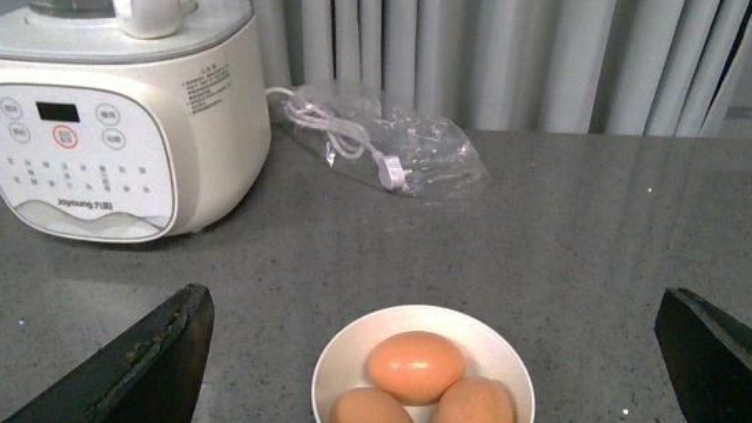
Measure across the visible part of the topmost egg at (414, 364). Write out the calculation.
Real size ≈ 4.5 cm
Edges: (387, 337), (443, 393)
Apparent size = √((443 - 387)² + (393 - 337)²) = 79 px
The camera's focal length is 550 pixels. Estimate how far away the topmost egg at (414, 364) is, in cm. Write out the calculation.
Distance = focal length × real size / apparent size = 550 × 4.5 / 79 = 31.3 cm
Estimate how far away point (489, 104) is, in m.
0.676
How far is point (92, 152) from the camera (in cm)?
39.1
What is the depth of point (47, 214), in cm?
42.9
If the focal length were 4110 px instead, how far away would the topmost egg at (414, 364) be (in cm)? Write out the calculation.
Distance = focal length × real size / apparent size = 4110 × 4.5 / 79 = 234.1 cm
